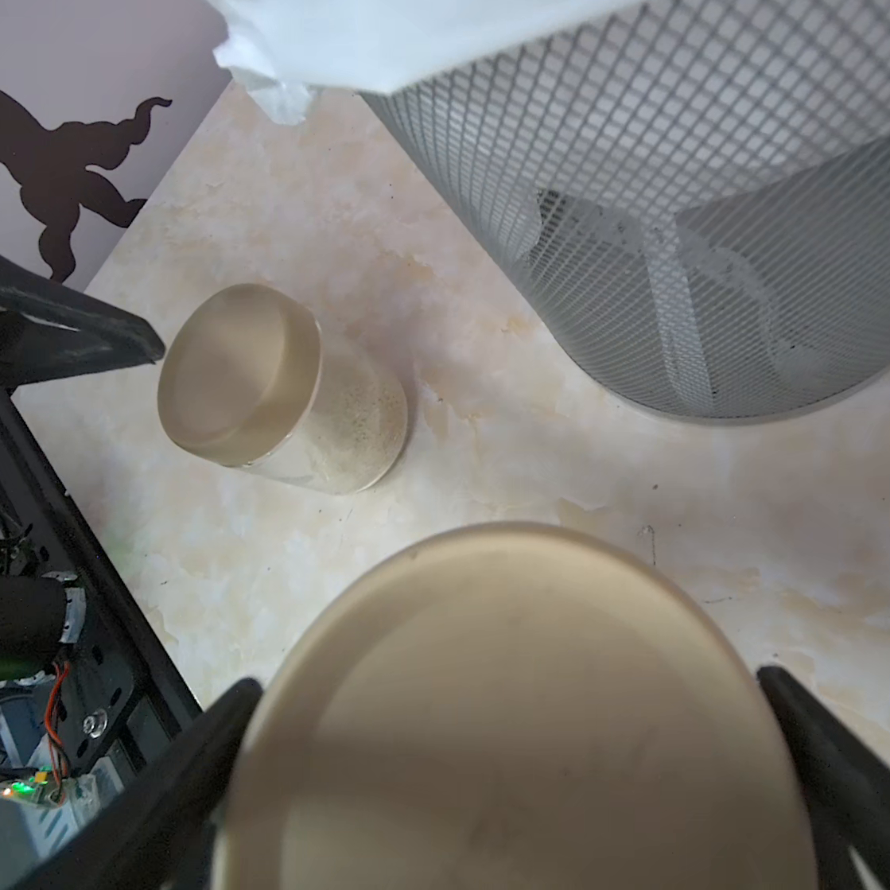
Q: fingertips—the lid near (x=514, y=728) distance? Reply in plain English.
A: Straight-line range from the fingertips to the lid near (x=514, y=728): 1.3 centimetres.
